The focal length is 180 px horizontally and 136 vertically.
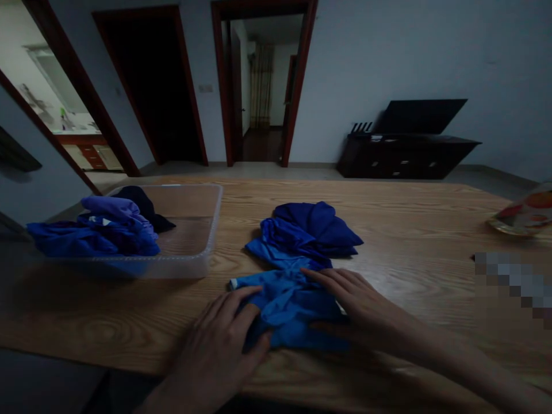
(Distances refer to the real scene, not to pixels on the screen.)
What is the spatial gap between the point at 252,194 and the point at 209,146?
7.423 ft

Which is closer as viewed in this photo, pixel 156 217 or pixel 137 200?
pixel 137 200

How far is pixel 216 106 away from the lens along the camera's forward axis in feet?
6.79

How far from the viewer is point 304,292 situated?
296mm

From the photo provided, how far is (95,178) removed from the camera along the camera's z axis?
7.967 feet

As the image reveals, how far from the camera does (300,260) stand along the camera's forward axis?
0.40 m

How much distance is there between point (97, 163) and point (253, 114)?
5131 millimetres

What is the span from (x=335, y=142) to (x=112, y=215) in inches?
105.86

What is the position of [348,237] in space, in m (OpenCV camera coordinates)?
(0.158, 0.093, 0.445)

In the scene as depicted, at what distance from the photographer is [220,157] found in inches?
101.06

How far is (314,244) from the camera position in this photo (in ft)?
1.41

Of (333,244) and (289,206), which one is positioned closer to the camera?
(333,244)

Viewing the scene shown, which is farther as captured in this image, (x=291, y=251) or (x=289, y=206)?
(x=289, y=206)

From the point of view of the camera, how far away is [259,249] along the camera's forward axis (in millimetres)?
413

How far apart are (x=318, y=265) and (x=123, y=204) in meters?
0.43

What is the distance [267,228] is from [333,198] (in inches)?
14.57

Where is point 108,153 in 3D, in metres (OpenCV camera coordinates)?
(-2.489, -1.057, 2.179)

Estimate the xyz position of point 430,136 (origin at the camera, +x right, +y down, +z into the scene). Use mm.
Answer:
(1644, -1029, 2303)

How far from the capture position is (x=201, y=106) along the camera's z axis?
6.770 feet

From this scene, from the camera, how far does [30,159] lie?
1.02 metres

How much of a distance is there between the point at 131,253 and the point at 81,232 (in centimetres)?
10.2
